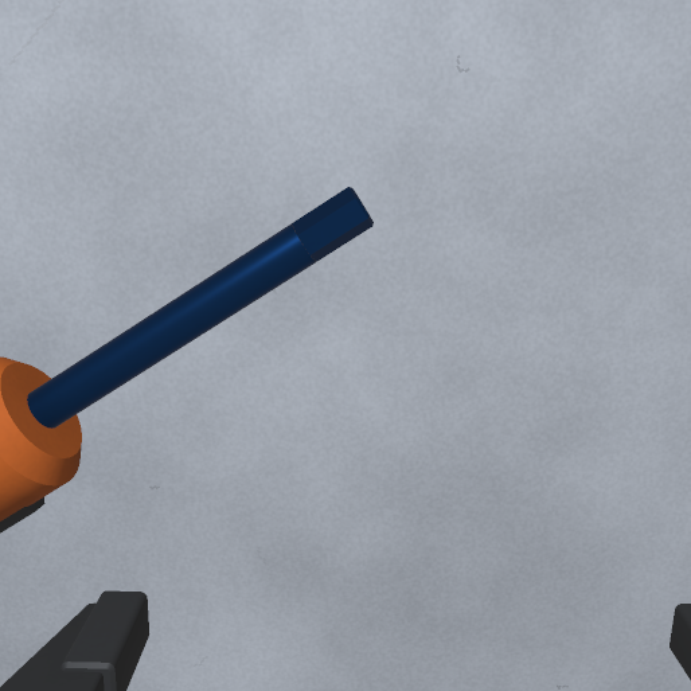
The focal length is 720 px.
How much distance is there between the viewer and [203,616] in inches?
5.37

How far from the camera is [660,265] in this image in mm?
119

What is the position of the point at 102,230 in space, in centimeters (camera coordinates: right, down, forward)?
(-3.9, -1.8, 11.6)

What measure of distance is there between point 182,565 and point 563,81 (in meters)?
0.105

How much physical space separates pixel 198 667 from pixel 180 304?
3.03 inches

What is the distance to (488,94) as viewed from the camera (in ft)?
0.365

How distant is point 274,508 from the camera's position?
13.0 centimetres

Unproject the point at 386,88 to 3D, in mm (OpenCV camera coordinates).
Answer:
(6, -39, 111)

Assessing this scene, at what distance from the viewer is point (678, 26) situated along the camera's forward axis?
0.109 meters

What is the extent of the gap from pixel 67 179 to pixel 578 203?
0.081 meters

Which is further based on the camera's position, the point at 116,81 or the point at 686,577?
the point at 686,577

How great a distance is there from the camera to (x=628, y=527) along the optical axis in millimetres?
132

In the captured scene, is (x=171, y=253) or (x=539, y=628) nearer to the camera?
(x=171, y=253)

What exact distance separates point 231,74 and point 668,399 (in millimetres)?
90

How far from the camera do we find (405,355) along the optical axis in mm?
123

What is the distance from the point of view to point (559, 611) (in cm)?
13.7
